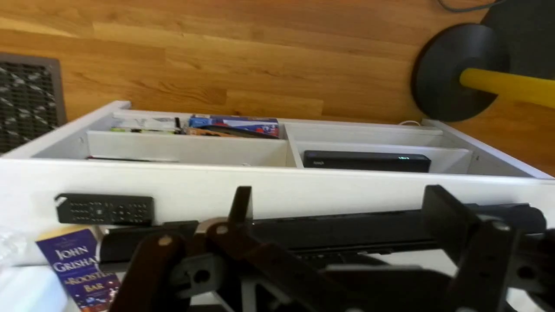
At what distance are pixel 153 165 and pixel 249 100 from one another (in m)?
0.66

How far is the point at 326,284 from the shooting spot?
7.9 centimetres

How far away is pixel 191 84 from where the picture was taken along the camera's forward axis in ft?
3.74

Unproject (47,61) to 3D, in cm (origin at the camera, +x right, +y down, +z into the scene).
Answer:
(-77.4, -32.1, 106.2)

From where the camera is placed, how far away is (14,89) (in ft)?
3.55

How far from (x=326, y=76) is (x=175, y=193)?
0.77 meters

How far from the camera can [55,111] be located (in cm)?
112.3

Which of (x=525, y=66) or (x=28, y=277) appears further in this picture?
(x=525, y=66)

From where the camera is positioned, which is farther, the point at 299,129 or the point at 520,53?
the point at 520,53

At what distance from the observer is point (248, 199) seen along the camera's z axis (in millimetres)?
142

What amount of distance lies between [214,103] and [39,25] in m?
0.60

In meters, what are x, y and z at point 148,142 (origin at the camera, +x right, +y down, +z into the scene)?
(-0.347, -0.040, 0.841)

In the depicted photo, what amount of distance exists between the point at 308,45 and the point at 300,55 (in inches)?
1.64

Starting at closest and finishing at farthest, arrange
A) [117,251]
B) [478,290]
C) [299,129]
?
[478,290], [117,251], [299,129]

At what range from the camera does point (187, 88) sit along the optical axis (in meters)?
1.15

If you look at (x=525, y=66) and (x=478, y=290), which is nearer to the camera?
(x=478, y=290)

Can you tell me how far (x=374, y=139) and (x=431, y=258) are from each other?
479mm

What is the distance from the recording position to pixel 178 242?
0.356 feet

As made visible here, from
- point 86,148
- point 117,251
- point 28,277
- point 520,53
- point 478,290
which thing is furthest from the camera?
point 520,53

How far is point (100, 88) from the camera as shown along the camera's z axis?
3.681 ft

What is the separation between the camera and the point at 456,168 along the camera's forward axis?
95.4 centimetres

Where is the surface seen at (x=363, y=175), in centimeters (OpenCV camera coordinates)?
(15.9, 3.3, 60.4)

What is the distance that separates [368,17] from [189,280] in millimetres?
1161
